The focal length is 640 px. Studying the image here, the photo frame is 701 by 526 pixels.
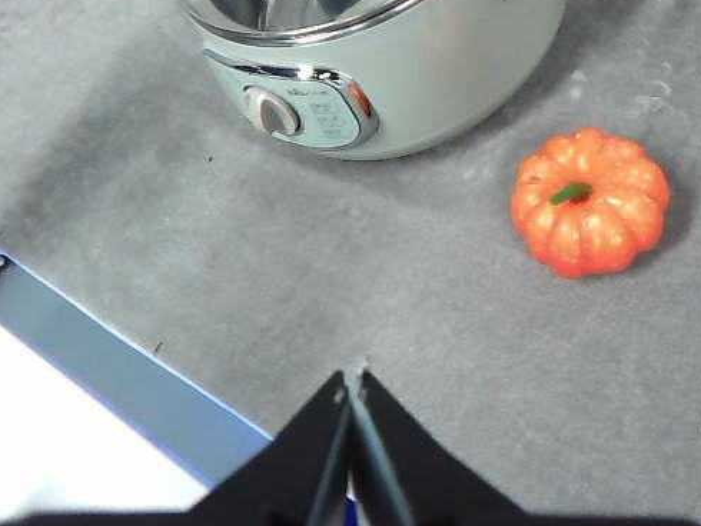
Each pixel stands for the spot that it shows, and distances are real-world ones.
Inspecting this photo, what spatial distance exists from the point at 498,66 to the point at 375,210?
0.409 ft

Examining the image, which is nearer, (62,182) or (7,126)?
(62,182)

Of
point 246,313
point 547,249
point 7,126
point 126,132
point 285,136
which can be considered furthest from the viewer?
point 7,126

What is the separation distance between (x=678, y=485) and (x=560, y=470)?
0.183 ft

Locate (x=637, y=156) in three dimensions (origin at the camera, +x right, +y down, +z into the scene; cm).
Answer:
(15.2, -5.6, 34.2)

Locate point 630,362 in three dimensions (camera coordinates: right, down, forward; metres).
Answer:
(0.152, 0.054, 0.351)

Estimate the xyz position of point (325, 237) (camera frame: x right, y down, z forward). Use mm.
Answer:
(-18, -18, 455)

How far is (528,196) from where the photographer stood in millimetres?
357

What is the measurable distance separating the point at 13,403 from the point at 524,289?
1.240ft

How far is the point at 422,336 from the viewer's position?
15.73 inches

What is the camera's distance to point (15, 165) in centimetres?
61.0

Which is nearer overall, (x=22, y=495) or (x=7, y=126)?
(x=22, y=495)

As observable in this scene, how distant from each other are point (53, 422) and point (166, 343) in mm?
97

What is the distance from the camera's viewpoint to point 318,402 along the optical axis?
0.112 metres

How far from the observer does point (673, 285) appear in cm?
36.0

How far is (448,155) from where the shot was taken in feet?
1.468

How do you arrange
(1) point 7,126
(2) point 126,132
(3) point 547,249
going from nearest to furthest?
(3) point 547,249, (2) point 126,132, (1) point 7,126

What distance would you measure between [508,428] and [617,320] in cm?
8.6

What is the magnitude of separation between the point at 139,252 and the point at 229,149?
109 mm

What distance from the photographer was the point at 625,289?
14.48 inches

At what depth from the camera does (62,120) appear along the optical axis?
613 mm

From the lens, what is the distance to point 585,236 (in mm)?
339

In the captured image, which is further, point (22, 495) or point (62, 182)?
point (62, 182)
